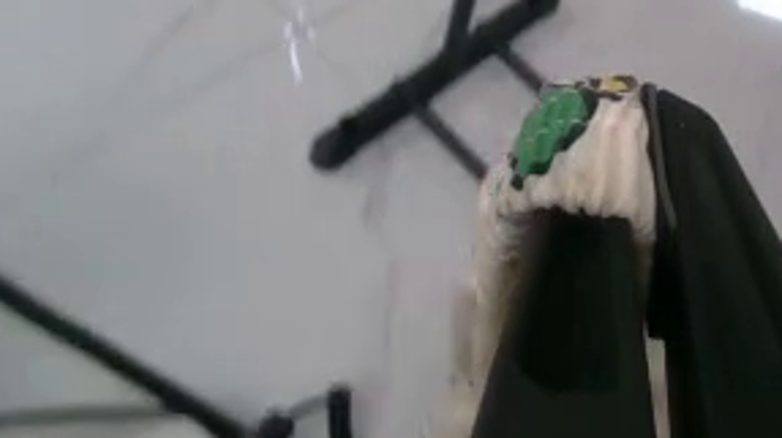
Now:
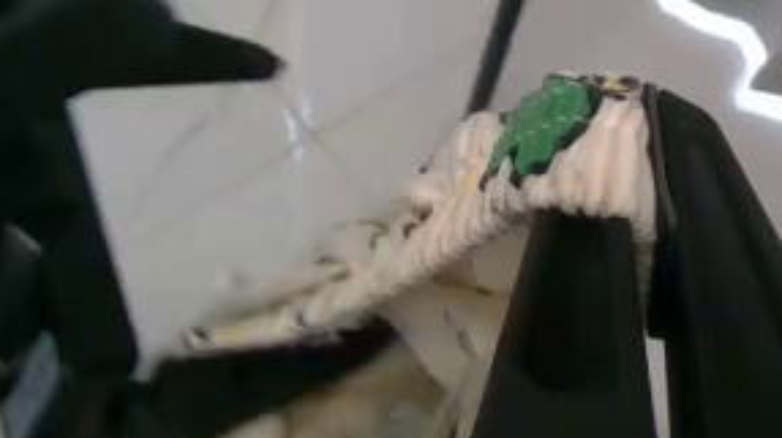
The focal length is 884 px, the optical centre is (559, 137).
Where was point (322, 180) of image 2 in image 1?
[314, 76]
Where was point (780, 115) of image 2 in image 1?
[781, 14]
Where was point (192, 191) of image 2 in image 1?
[182, 86]
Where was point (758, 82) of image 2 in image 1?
out of view
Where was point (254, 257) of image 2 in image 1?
[246, 150]
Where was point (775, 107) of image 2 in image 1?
[776, 4]
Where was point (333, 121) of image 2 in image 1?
[324, 16]
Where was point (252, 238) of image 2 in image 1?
[243, 132]
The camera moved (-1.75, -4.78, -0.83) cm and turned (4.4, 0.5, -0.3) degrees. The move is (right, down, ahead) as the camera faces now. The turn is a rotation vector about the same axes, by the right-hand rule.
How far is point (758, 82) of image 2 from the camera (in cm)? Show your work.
In image 1: out of view, so can't triangulate
Estimated depth ≈ 127.3 cm
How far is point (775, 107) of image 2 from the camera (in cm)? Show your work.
In image 1: (776, 4)
Lens distortion: small
With the camera's turn undone = (776, 4) rotated by (-4.4, -0.5, 0.3) degrees = (767, 74)
Disparity in y = 74 - 107 = -33 px
Pixels from centre = 74 - 137 = -63 px
Depth = (focal length * move down - pixels from centre * move ahead) / disparity = (884 * (-4.78) - (-63) * (-0.83)) / (-33) = (-4225.52 - 52.29) / (-33) = -4277.81 / (-33) = 129.6 cm
